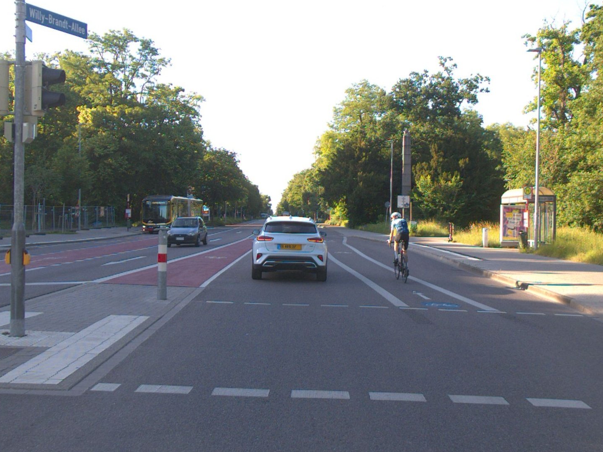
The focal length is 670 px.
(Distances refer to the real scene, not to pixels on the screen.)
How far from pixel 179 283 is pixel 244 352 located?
744 cm

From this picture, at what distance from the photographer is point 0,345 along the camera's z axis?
7.63 meters

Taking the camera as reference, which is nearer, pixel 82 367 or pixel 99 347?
pixel 82 367

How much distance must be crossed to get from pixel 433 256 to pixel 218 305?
1826 cm

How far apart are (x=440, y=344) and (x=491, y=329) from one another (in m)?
1.55

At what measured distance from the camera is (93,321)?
31.0ft

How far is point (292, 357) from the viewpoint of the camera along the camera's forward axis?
738cm

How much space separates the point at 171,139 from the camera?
76610 millimetres

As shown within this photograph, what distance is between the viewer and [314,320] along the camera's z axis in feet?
32.8

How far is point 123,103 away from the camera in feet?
246

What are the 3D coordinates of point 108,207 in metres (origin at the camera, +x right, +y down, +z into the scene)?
(-21.20, -1.92, 73.90)

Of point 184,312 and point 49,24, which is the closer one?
point 49,24

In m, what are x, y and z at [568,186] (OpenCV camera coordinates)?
(18.06, -2.53, 45.58)

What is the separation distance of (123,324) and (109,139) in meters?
65.2

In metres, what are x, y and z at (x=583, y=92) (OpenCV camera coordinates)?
(18.97, -8.51, 45.20)

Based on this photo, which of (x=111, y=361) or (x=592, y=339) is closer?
(x=111, y=361)

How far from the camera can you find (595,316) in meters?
11.5

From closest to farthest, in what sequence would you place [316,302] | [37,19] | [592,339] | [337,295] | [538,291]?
[37,19]
[592,339]
[316,302]
[337,295]
[538,291]

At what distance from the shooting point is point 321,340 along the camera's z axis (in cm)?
845

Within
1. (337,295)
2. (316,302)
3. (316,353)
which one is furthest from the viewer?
(337,295)

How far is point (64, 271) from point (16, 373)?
12278 millimetres

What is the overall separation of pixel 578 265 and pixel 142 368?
18.0 meters

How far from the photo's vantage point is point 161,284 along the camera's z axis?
14600 millimetres
